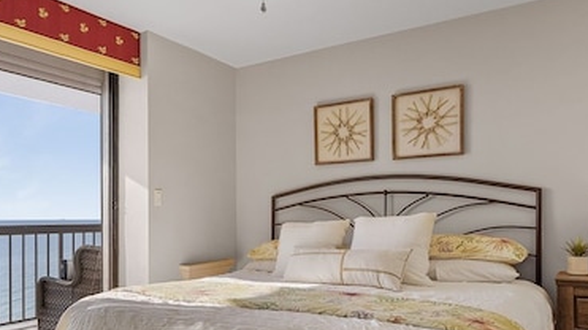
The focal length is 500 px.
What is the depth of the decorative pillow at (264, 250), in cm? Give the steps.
Edges: (247, 253), (277, 253)
Real span ≈ 23.0 cm
Apparent span = 277 - 247 = 30 px
Distance from the camera = focal length · real span / apparent span = 500 · 23.0 / 30 = 383.3 cm
